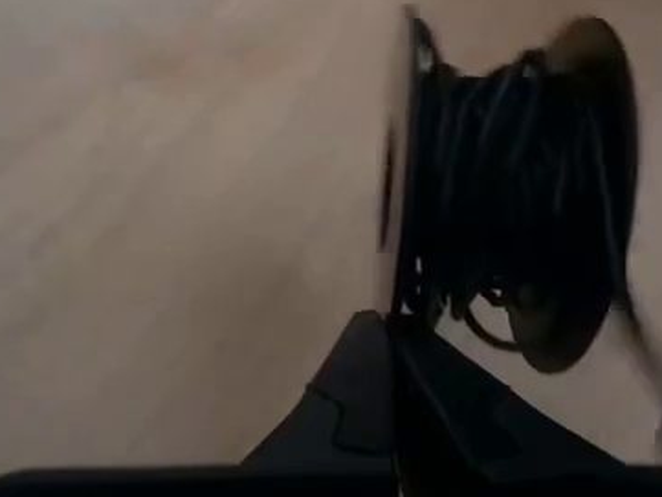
1. The puck @ (525,193) vs point (296,2), which is nearer the lens?
[A] the puck @ (525,193) [B] point (296,2)
[A] the puck @ (525,193)
2. point (430,349) or point (105,239) nearer to camera
[A] point (105,239) [B] point (430,349)
[B] point (430,349)
3. Find the depth of point (101,99).
[A] 6.3 inches [B] 4.2 inches [C] 9.3 inches
[A] 6.3 inches
4. what depth is point (220,435) at
[A] 2.4 inches [B] 5.2 inches
[B] 5.2 inches
5. Compute the depth difference, point (241,81) minus point (347,375).
[A] 4.1 inches [B] 2.0 inches [C] 8.3 inches [D] 17.0 inches
[A] 4.1 inches
6. I need the actual distance from the puck @ (525,193) to point (101,99), not the on-screen one.
[A] 9.2 inches [B] 4.6 inches [C] 18.7 inches
[B] 4.6 inches
7. In the actual world, point (220,435) is how far from point (105,239)?
[A] 3.3 inches [B] 2.1 inches
[B] 2.1 inches
8. Give me the direct distance from point (430,349) to point (241,81).
[A] 7.3 inches [B] 4.8 inches
[B] 4.8 inches
